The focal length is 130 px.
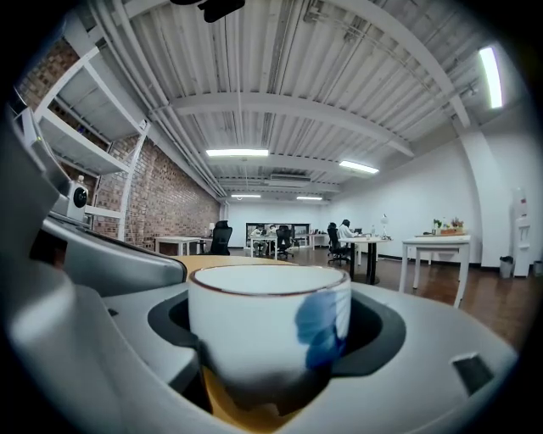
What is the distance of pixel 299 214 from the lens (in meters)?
4.594

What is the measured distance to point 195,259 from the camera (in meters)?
0.646

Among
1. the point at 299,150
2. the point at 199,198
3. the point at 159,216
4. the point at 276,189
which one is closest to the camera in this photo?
the point at 159,216

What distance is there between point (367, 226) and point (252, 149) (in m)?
3.688

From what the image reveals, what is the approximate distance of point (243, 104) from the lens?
1.353 m

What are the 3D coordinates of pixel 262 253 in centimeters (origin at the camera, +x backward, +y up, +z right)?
(-420.2, -122.7, -27.5)

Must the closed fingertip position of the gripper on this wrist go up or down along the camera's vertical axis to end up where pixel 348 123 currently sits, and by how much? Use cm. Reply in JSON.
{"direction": "up", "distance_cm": 155.2}

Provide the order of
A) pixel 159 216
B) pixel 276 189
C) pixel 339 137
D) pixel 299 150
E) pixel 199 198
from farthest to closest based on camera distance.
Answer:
1. pixel 276 189
2. pixel 199 198
3. pixel 299 150
4. pixel 339 137
5. pixel 159 216

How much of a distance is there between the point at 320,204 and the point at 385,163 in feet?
8.404

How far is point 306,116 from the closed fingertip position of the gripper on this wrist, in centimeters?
218.2

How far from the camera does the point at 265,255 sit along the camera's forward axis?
4170mm

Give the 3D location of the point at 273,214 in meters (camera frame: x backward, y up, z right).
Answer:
(-4.589, 0.091, 0.102)

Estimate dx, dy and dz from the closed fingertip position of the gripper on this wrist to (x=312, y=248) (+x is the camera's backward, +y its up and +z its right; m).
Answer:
(-4.452, -1.115, 1.561)

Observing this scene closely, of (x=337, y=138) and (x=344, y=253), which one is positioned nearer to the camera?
(x=337, y=138)

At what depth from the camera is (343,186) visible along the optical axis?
166.30 inches

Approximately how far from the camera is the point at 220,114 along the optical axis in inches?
67.78

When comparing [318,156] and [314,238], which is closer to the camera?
[318,156]

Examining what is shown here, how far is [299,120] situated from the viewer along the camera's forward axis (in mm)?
1897

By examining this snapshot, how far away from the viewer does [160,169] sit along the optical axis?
1.746 m

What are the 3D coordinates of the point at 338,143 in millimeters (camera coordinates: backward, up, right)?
(-2419, 1636, 1490)

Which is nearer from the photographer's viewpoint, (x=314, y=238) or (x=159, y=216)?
(x=159, y=216)

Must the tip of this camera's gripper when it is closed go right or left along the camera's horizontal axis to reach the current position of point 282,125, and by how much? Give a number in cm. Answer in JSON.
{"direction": "right", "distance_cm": 22.8}

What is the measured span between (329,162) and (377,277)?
2890 millimetres

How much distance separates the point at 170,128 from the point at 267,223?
3786 mm

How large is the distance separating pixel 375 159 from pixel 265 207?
3.761 m

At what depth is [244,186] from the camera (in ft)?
14.024

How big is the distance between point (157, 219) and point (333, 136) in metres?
3.655
